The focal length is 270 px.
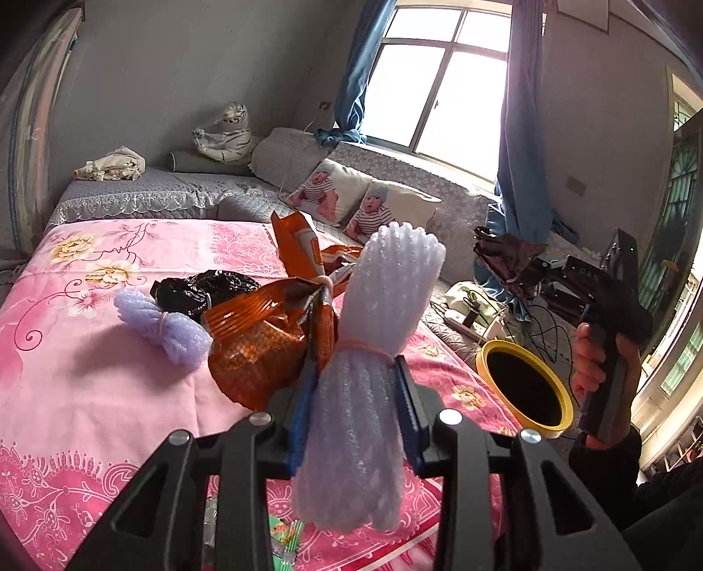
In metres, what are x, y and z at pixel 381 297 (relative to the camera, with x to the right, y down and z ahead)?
(0.013, 0.005, 0.119)

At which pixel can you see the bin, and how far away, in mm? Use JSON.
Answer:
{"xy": [527, 384], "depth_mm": 544}

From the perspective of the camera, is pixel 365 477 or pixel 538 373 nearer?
pixel 365 477

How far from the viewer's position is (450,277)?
4.136ft

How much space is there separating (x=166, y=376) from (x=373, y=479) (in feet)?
0.77

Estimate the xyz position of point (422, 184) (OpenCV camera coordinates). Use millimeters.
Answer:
(389, -558, 1397)

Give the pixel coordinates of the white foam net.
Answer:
(380, 317)

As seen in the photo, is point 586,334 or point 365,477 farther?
point 586,334

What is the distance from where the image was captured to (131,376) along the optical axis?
7.53 inches

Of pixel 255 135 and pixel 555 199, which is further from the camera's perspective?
pixel 255 135

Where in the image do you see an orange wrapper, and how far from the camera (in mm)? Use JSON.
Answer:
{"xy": [264, 343], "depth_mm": 122}

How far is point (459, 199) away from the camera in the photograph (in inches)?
51.36

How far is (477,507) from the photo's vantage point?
39mm

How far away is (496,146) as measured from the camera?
4.972 ft

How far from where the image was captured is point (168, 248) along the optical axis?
403 millimetres

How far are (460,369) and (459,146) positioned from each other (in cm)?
183.7

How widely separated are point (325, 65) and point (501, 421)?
2.94 m

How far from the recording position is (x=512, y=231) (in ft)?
3.40

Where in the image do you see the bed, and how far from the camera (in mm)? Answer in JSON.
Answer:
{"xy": [131, 397], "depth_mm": 172}

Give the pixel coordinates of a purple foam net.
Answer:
(162, 321)

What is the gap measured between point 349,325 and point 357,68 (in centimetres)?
228.7

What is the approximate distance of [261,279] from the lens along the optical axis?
16.88 inches
